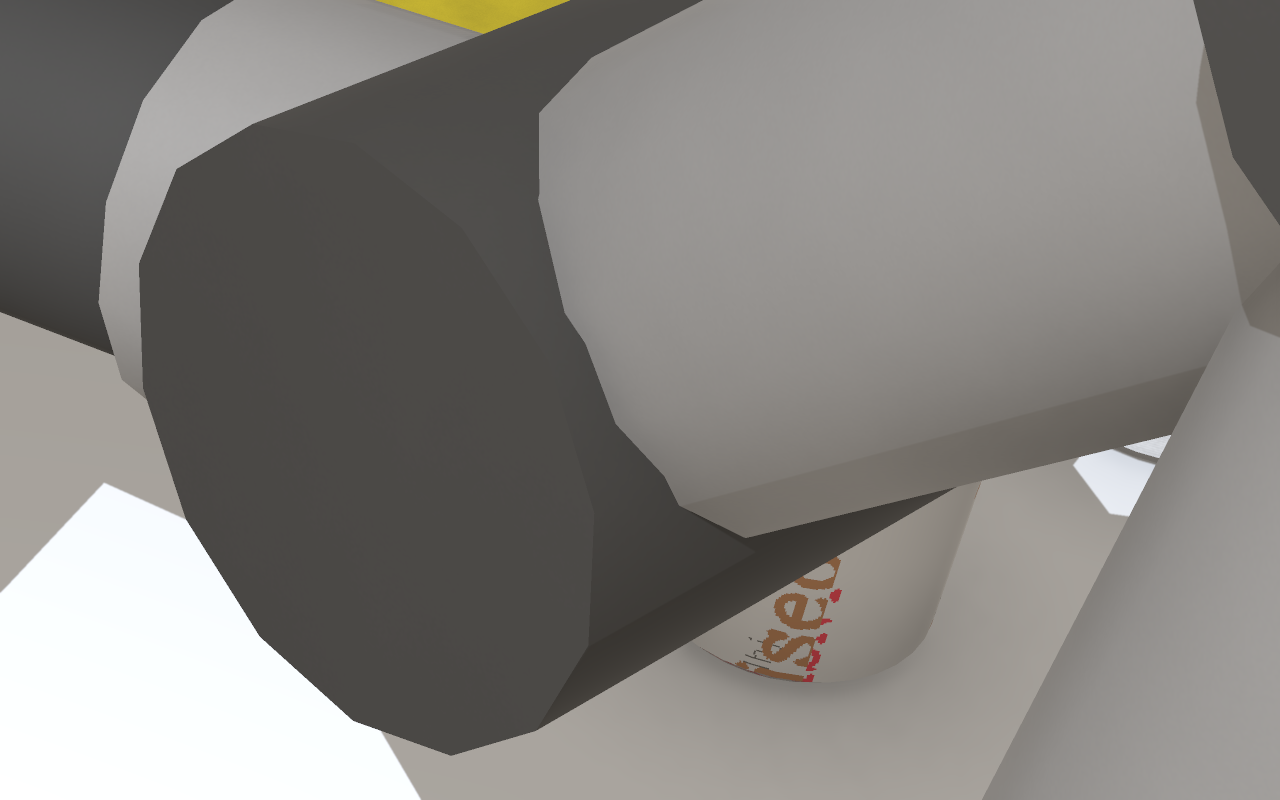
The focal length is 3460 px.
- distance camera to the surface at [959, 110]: 15.3 in
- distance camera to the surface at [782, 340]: 17.0 in
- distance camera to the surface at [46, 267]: 21.8 in
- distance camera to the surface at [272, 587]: 20.9 in
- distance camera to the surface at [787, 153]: 16.6 in
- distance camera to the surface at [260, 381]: 20.2 in
